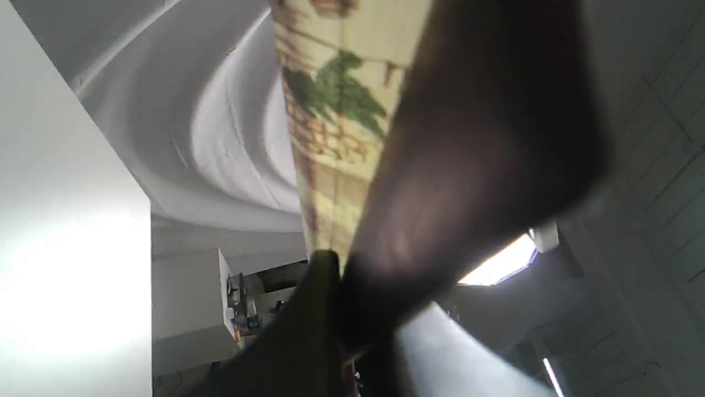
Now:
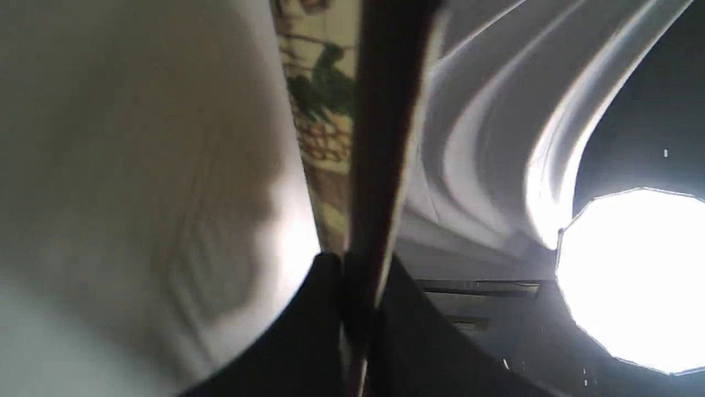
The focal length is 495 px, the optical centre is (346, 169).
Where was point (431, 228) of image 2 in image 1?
[275, 216]
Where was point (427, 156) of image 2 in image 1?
[250, 148]
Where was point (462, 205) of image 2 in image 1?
[297, 187]
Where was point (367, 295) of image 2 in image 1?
on the gripper
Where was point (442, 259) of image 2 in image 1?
[294, 244]
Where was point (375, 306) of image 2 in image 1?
on the gripper
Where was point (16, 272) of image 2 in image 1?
out of view
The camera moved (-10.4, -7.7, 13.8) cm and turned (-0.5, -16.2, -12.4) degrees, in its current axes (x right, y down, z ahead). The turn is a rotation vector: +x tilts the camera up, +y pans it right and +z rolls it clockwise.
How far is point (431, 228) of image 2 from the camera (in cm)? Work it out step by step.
In image 1: (275, 216)
Lens distortion: small
With the camera's turn undone = (275, 216) rotated by (0.5, 16.2, 12.4) degrees = (407, 210)
Parallax in x = 407 - 431 = -24 px
Pixels from centre = 407 - 346 = 61 px
Depth = (focal length × move right - pixels from centre × move ahead) / parallax = (495 × (-10.4) - 61 × 13.8) / (-24) = (-5148 - 841.8) / (-24) = -5989.8 / (-24) = 249.6 cm
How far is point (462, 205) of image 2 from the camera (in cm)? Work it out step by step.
In image 1: (297, 187)
Lens distortion: small
With the camera's turn undone = (297, 187) rotated by (0.5, 16.2, 12.4) degrees = (435, 187)
Parallax in x = 435 - 462 = -27 px
Pixels from centre = 435 - 346 = 89 px
Depth = (focal length × move right - pixels from centre × move ahead) / parallax = (495 × (-10.4) - 89 × 13.8) / (-27) = (-5148 - 1228.2) / (-27) = -6376.2 / (-27) = 236.2 cm
